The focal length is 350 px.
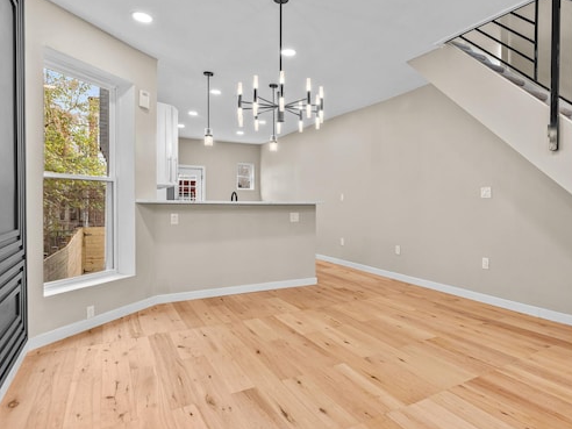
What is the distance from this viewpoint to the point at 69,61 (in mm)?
3028

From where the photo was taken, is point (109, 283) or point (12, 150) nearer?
point (12, 150)

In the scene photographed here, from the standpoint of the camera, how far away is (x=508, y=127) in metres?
2.85

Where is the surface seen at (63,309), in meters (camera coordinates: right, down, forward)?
(-1.76, 0.76, 2.97)

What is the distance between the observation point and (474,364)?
2.28m

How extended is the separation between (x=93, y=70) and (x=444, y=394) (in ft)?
12.1

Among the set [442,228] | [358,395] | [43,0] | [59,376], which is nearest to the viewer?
[358,395]

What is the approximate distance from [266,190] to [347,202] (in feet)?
10.9

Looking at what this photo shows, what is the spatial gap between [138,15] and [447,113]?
11.1 feet

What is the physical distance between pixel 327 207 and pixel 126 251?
12.4ft

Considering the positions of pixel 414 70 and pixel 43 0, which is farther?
pixel 414 70

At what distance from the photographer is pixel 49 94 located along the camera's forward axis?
3.04 m

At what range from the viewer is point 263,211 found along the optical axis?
4.39 m

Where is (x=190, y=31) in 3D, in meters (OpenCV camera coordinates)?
(-0.87, -1.68, 3.28)

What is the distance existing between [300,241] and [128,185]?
2129mm

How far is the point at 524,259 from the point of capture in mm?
3361

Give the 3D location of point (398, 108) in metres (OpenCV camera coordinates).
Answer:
(1.62, -1.52, 4.87)

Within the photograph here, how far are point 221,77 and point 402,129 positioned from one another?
8.31 ft

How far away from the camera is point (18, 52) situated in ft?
8.14

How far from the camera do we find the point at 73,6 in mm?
2893

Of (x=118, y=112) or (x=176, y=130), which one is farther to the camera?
(x=176, y=130)

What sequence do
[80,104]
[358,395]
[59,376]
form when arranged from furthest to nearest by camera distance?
1. [80,104]
2. [59,376]
3. [358,395]

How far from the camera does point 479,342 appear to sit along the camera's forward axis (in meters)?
2.65
